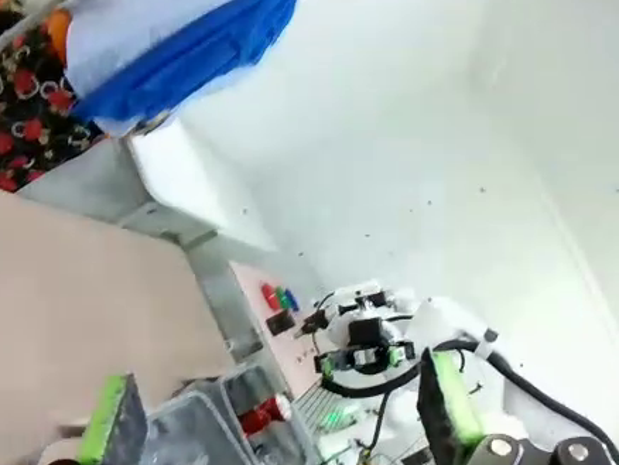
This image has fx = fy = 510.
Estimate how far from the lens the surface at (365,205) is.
368.0 cm
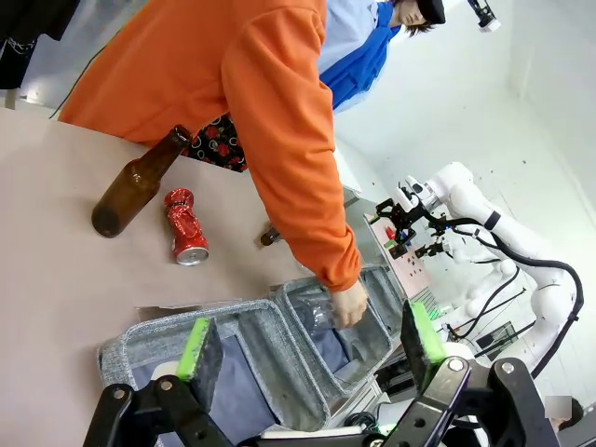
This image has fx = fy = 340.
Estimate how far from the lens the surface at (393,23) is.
111.2 cm
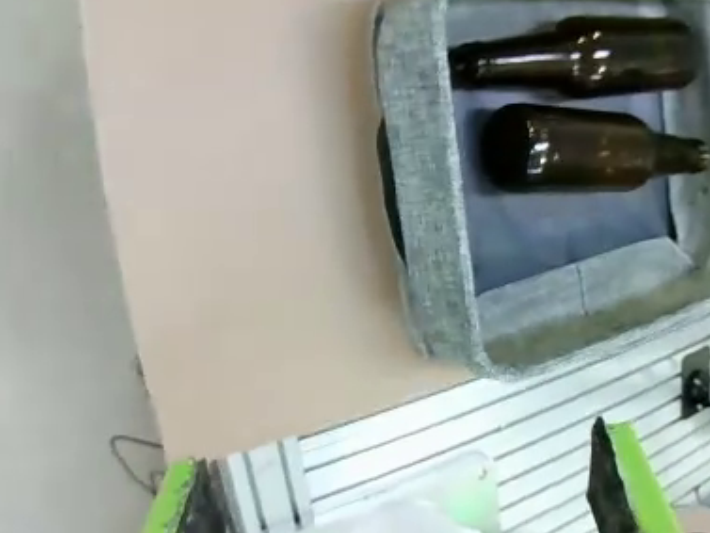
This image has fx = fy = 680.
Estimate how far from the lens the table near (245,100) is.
35.9 cm
